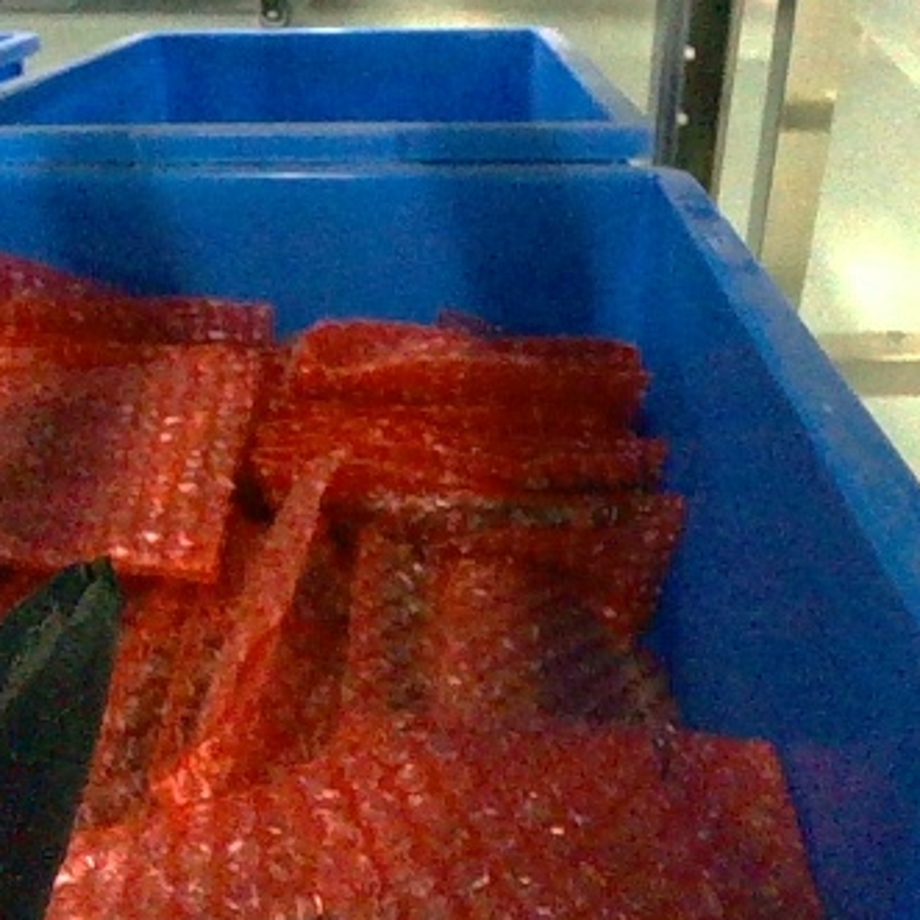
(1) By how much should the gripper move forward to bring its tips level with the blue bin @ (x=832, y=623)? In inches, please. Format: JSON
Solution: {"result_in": 3.9}
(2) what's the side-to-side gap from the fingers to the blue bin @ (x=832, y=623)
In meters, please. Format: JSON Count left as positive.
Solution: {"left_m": -0.068}
